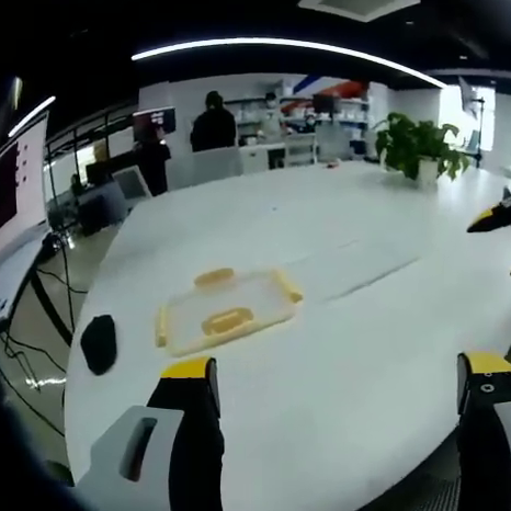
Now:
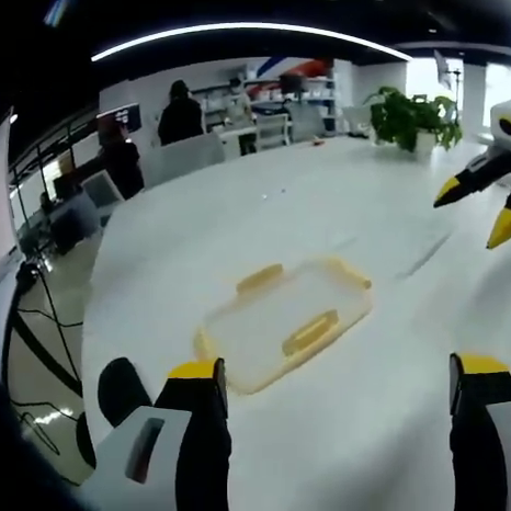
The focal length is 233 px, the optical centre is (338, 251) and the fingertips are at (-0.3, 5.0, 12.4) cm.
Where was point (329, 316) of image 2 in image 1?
[242, 311]
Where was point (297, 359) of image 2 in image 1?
[214, 339]
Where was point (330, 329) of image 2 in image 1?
[244, 323]
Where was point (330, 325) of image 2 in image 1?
[243, 319]
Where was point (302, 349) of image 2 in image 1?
[219, 332]
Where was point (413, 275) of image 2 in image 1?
[347, 296]
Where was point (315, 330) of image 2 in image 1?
[228, 319]
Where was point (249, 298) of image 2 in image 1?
[204, 292]
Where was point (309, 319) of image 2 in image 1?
[226, 310]
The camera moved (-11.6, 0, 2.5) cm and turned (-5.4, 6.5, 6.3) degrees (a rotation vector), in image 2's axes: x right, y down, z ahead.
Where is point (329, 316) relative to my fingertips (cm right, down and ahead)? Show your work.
Same point in image 1: (242, 311)
Lens distortion: too large to triangulate
Depth ≈ 20.2 cm
Right of the camera ≈ -0.8 cm
Down from the camera ≈ 5.8 cm
Offset = (right, down, depth) - fingertips = (-0.8, 5.8, 20.2) - (-0.3, 5.0, 12.4) = (-0.5, 0.8, 7.8) cm
If I closed now, would that point be between the fingertips? no
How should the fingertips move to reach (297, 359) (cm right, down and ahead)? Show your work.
Same point in image 1: (214, 339)
Lens distortion: too large to triangulate
Depth ≈ 18.9 cm
Right of the camera ≈ -3.6 cm
Down from the camera ≈ 9.6 cm
Offset = (right, down, depth) - fingertips = (-3.6, 9.6, 18.9) - (-0.3, 5.0, 12.4) = (-3.3, 4.6, 6.5) cm
If I closed now, would that point be between the fingertips? no
